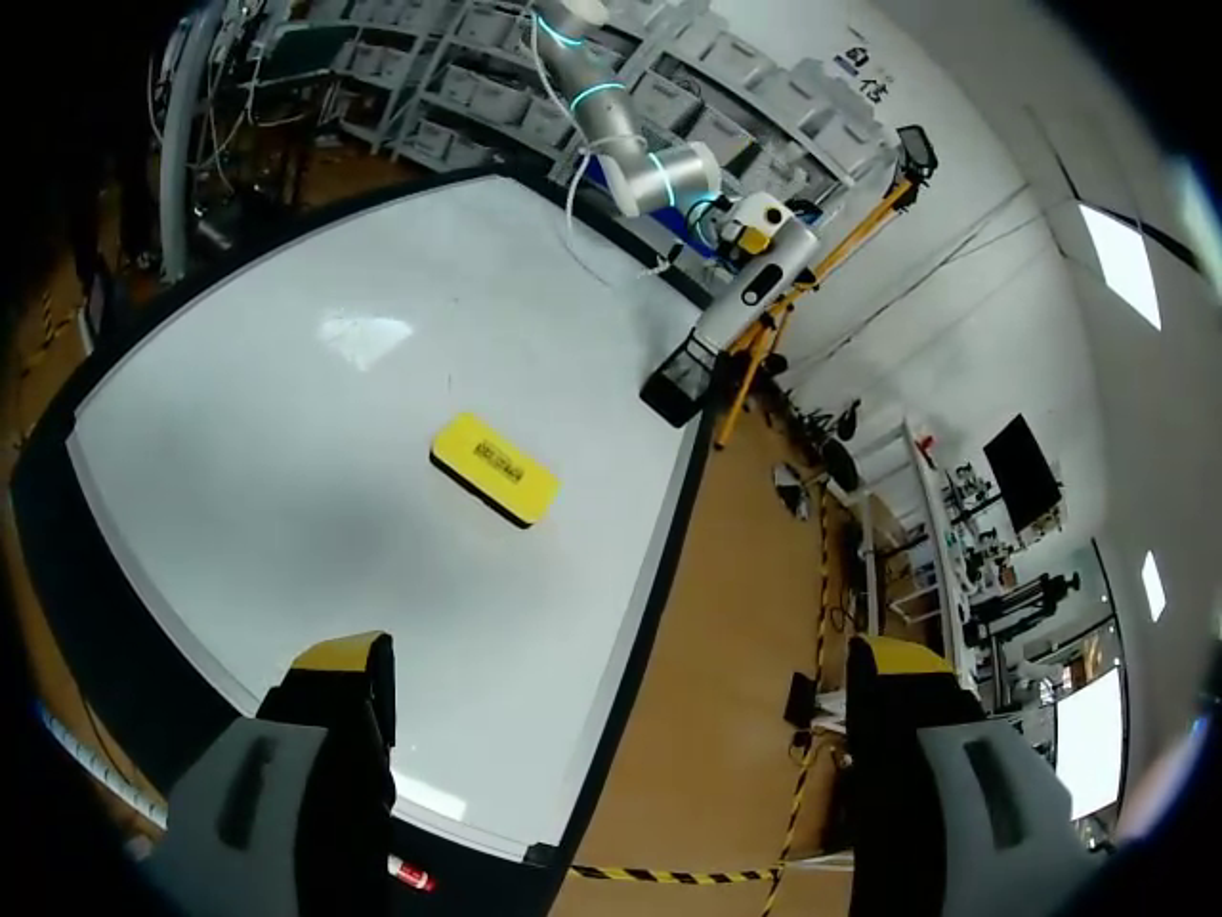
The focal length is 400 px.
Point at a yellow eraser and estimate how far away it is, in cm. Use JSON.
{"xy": [472, 453], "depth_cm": 31.0}
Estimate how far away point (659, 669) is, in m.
1.212
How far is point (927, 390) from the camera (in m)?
2.340
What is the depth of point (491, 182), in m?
0.622
